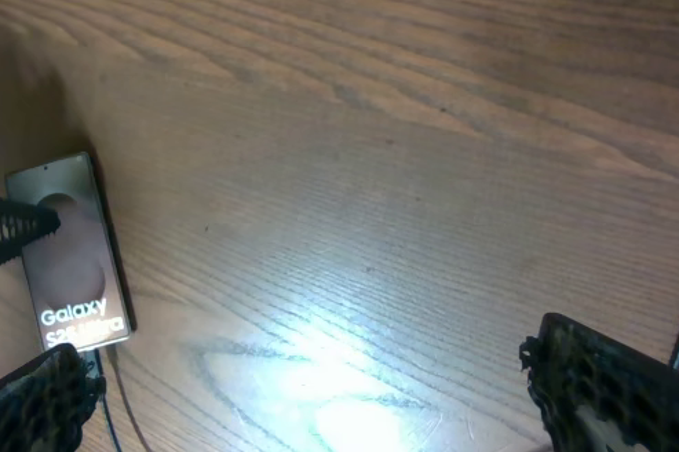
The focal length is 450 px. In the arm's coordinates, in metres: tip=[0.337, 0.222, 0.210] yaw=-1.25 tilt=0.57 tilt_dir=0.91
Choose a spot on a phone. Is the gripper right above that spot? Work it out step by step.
Phone: at (69, 263)
Where the gripper would land: (404, 267)
Error right in the image ≈ -0.274 m
Error up in the image ≈ -0.007 m
Image right, in the arm's axes = (cos(yaw), sin(yaw)) = (cos(-1.25), sin(-1.25)) = (0.315, -0.949)
Image up, in the arm's axes = (-sin(yaw), cos(yaw)) = (0.949, 0.315)
Move = error right × image right + error up × image up = -0.274 × (0.315, -0.949) + (-0.007) × (0.949, 0.315) = (-0.093, 0.258) m
Target = tip + move = (0.337, 0.222) + (-0.093, 0.258) = (0.244, 0.480) m
Distance to move = √((-0.093)² + 0.258²) = 0.274 m
Lined up (within 0.02 m)? 0.274 ≥ 0.02, so no
